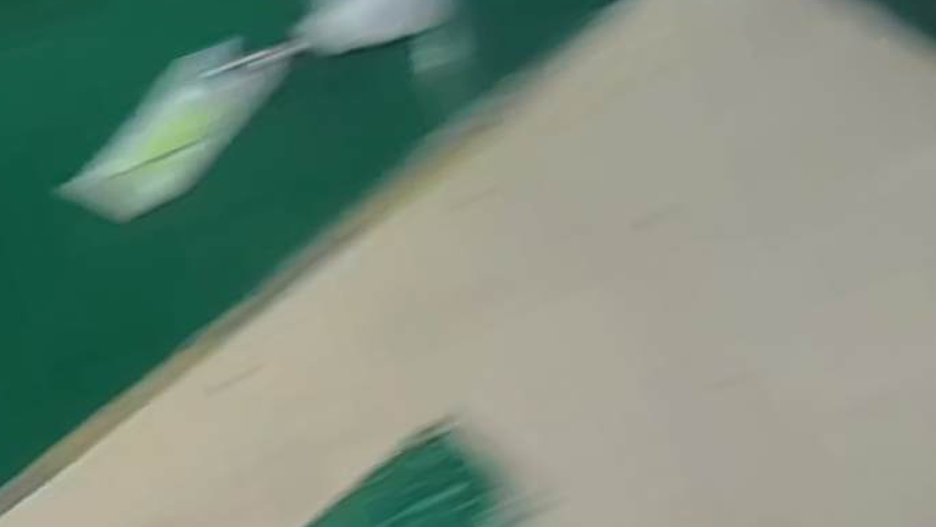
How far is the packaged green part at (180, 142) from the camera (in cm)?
51.7
